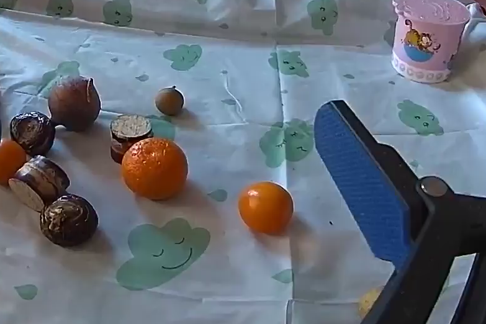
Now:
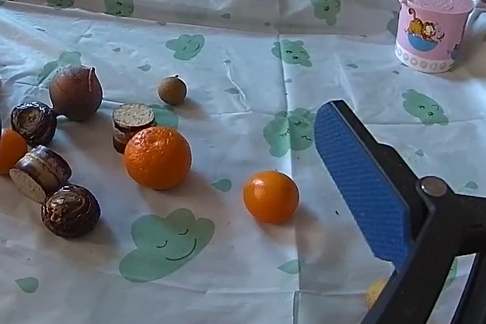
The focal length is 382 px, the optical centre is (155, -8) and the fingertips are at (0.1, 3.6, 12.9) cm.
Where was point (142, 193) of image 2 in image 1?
[139, 203]
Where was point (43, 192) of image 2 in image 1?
[42, 202]
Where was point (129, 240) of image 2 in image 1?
[126, 249]
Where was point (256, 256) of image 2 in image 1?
[251, 266]
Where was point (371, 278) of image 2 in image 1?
[365, 287]
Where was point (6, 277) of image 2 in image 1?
[6, 284]
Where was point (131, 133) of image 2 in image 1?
[129, 143]
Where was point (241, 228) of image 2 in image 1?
[236, 238]
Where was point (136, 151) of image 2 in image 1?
[134, 161]
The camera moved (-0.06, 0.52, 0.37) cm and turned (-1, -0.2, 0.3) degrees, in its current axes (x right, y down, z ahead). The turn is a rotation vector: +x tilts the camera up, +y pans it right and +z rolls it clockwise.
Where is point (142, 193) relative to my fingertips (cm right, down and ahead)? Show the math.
Same point in image 1: (139, 203)
Lens distortion: too large to triangulate
Estimated depth ≈ 23.8 cm
Right of the camera ≈ -0.9 cm
Down from the camera ≈ 14.0 cm
Offset = (right, down, depth) - fingertips = (-0.9, 14.0, 23.8) - (0.1, 3.6, 12.9) = (-1.0, 10.4, 10.9) cm
Between the fingers? no
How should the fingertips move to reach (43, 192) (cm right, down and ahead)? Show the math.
Same point in image 1: (42, 202)
Lens distortion: too large to triangulate
Estimated depth ≈ 21.5 cm
Right of the camera ≈ -7.3 cm
Down from the camera ≈ 13.0 cm
Offset = (right, down, depth) - fingertips = (-7.3, 13.0, 21.5) - (0.1, 3.6, 12.9) = (-7.4, 9.4, 8.6) cm
Between the fingers? no
